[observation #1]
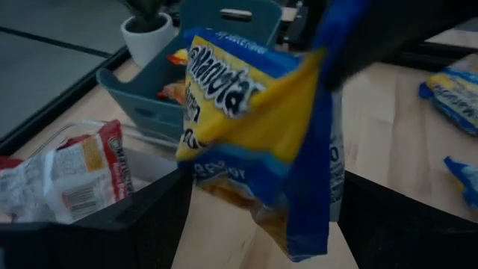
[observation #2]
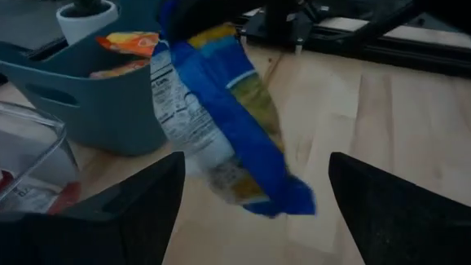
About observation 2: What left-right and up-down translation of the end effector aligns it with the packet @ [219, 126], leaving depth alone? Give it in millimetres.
17 millimeters left; 19 millimeters up
